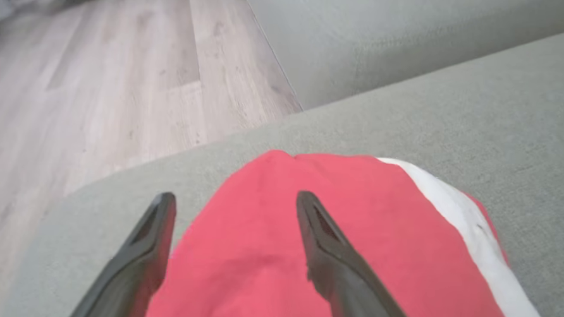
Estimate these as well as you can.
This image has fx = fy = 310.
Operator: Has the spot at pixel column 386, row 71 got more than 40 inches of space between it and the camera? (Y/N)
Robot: N
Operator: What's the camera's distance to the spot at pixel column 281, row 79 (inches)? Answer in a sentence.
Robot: Looking through the camera, the spot at pixel column 281, row 79 is about 41.0 inches away.
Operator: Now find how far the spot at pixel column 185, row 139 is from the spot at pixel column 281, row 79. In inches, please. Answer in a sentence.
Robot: The spot at pixel column 281, row 79 and the spot at pixel column 185, row 139 sit about 14.6 inches from each other.
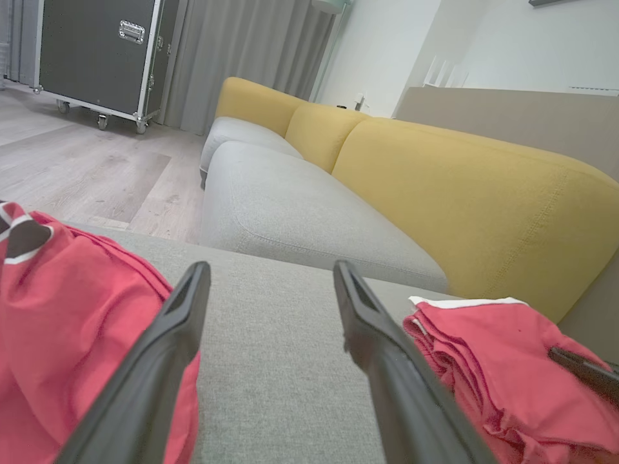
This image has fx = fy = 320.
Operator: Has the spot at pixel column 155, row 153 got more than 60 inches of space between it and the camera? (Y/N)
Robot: Y
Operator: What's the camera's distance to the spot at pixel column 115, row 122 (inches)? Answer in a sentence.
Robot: Looking through the camera, the spot at pixel column 115, row 122 is about 98.1 inches away.
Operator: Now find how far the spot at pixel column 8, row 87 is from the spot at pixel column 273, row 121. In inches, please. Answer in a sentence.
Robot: The spot at pixel column 273, row 121 and the spot at pixel column 8, row 87 sit about 90.6 inches from each other.
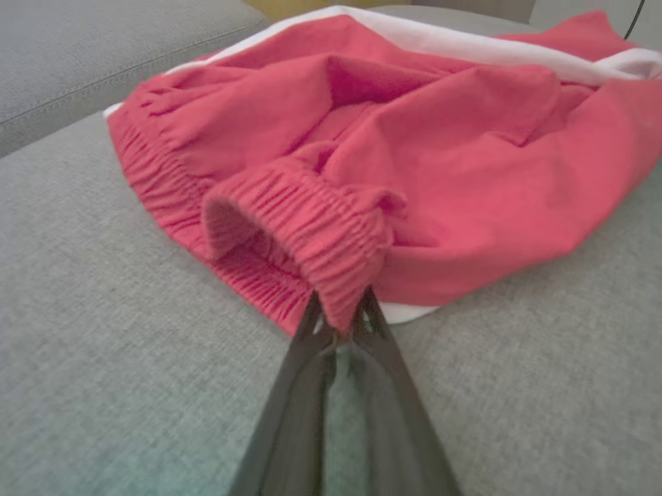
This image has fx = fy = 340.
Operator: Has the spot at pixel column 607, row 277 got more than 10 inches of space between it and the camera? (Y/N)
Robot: N
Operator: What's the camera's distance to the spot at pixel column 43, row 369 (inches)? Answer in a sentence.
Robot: Looking through the camera, the spot at pixel column 43, row 369 is about 4.0 inches away.
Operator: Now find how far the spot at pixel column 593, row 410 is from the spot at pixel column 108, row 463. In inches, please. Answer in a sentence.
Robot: The spot at pixel column 108, row 463 and the spot at pixel column 593, row 410 sit about 5.4 inches from each other.
